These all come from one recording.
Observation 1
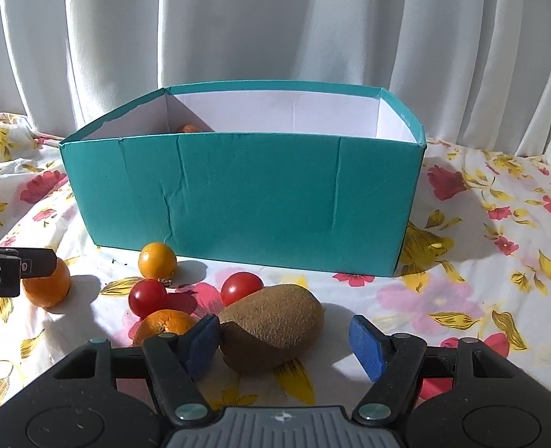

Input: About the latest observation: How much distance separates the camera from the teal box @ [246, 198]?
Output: 21.2 centimetres
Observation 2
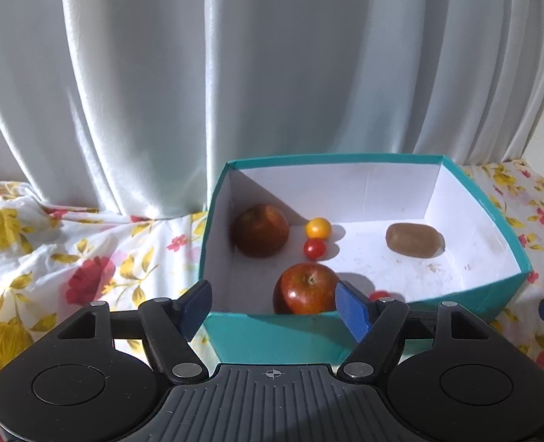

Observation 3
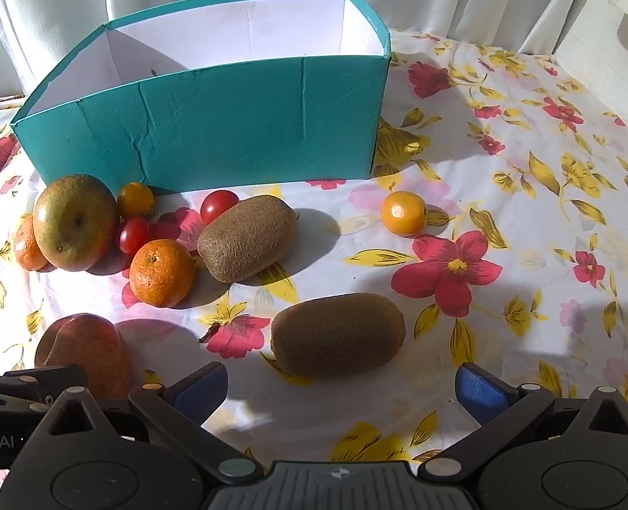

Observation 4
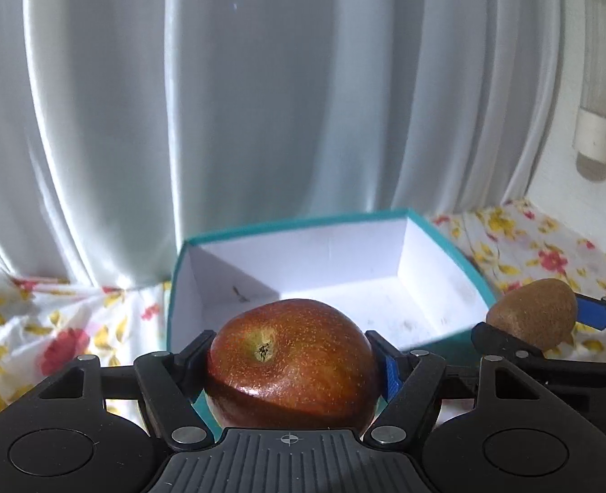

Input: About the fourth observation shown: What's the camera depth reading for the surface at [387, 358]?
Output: 11.3 centimetres
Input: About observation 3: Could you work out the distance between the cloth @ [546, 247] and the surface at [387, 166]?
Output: 15.5 centimetres
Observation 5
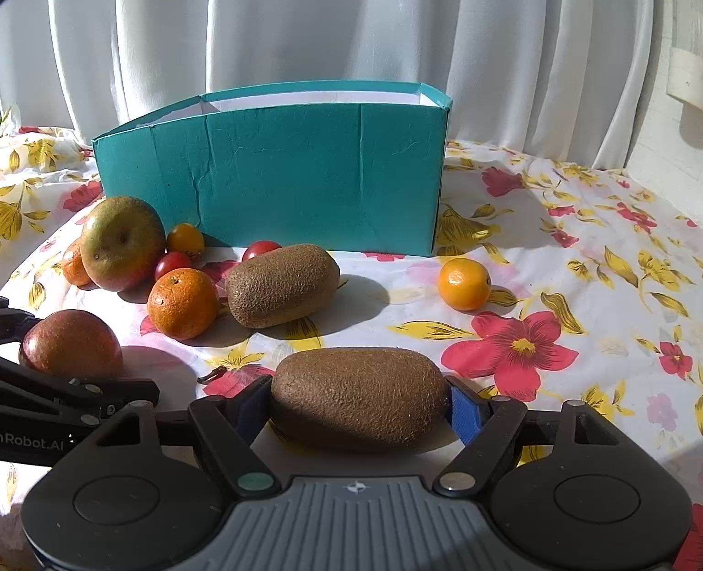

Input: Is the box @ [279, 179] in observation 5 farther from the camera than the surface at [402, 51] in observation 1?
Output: no
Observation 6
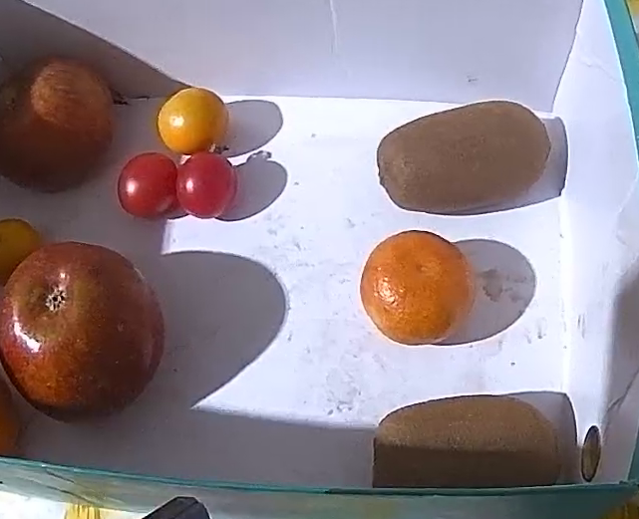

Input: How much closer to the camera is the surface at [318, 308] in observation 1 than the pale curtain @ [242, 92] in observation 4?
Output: 19.8 centimetres
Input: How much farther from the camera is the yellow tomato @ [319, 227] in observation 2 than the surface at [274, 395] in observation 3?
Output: 17.2 centimetres
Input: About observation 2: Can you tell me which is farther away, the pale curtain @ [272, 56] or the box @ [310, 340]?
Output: the pale curtain
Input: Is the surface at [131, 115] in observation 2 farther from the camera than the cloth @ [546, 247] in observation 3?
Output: yes
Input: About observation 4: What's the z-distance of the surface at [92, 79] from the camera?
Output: 28.9 centimetres
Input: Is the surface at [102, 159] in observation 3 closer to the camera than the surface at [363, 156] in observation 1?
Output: no
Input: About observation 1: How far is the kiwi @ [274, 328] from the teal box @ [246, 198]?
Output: 9.2 centimetres
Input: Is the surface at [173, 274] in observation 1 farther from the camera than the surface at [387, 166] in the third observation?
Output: no
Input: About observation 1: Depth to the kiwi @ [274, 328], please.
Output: 16.0 centimetres
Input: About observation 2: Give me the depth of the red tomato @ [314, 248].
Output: 34.0 centimetres
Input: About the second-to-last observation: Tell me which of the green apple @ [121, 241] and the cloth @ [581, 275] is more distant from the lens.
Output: the cloth
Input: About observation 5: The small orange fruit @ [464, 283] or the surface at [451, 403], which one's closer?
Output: the surface at [451, 403]
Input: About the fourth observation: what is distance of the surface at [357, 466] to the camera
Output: 5.1 centimetres
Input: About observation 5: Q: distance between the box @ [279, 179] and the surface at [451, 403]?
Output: 18.2 centimetres
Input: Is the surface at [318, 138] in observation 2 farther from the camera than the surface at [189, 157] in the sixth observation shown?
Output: yes
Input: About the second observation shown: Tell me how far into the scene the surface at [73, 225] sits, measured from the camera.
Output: 37.3 centimetres
